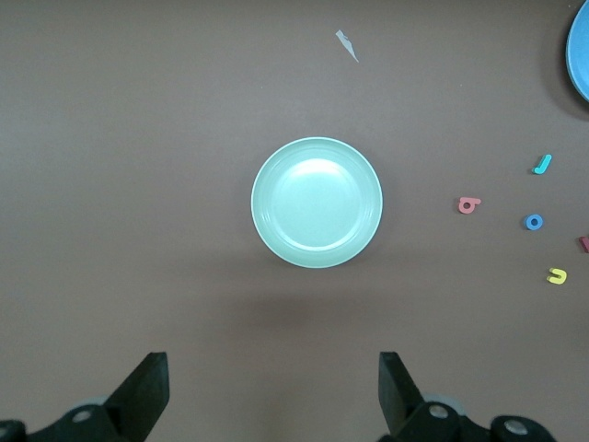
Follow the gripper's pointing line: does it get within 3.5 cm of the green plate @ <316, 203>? no
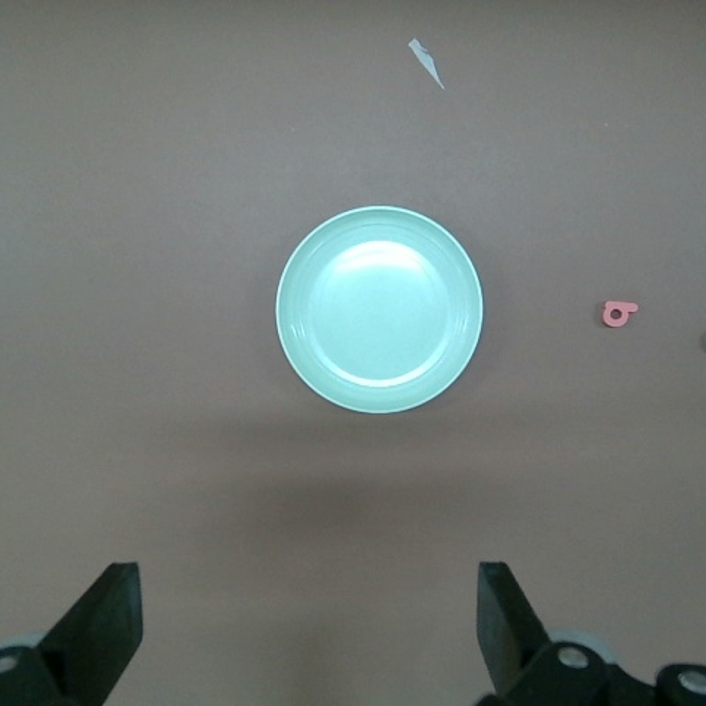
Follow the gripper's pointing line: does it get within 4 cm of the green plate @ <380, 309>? no
